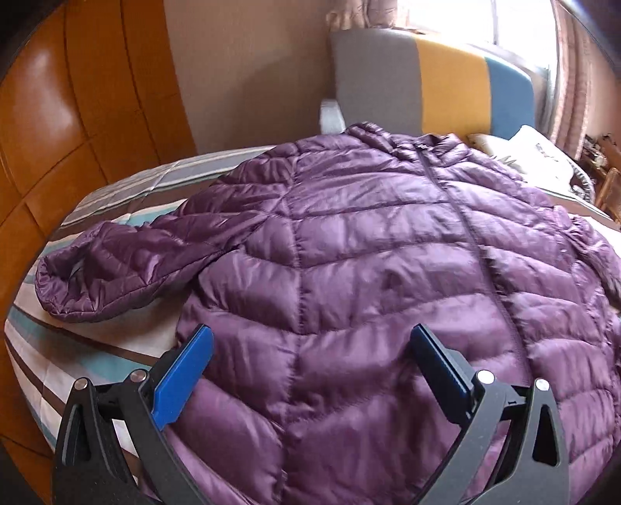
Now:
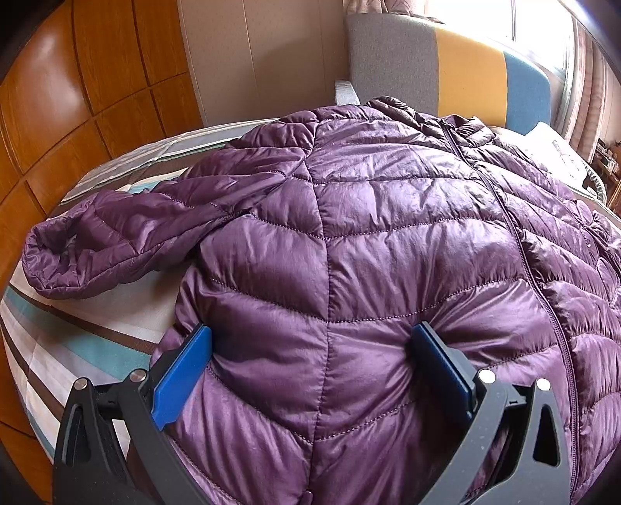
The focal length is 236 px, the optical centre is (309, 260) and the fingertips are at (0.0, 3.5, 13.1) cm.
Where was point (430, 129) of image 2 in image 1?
[402, 154]
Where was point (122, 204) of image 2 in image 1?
[127, 239]
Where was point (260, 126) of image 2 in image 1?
[246, 161]
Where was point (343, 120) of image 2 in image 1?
[320, 153]
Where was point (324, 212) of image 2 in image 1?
[299, 246]
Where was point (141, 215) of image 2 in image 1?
[145, 250]
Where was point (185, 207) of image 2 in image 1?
[184, 243]
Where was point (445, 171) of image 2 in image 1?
[412, 197]
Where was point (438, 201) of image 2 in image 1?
[401, 229]
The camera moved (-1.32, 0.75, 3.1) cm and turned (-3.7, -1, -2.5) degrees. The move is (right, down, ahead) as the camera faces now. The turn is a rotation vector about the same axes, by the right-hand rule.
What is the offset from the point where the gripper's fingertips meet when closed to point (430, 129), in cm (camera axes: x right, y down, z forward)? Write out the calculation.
Match in image 1: (402, 154)
Lens distortion: too large to triangulate
Depth ≈ 22.4 cm
Right of the camera ≈ 14.5 cm
Down from the camera ≈ -15.7 cm
From the fingertips = (right, down, depth) - fingertips = (14.5, -15.7, 22.4) - (0.0, 3.5, 13.1) = (14.5, -19.2, 9.3) cm
Would closing now pinch that exact spot? no
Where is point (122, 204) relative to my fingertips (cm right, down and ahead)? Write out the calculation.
Match in image 1: (127, 239)
Lens distortion: too large to triangulate
Depth ≈ 15.9 cm
Right of the camera ≈ -16.9 cm
Down from the camera ≈ -5.0 cm
From the fingertips = (right, down, depth) - fingertips = (-16.9, -5.0, 15.9) - (0.0, 3.5, 13.1) = (-16.9, -8.5, 2.8) cm
Would closing now pinch that exact spot? no
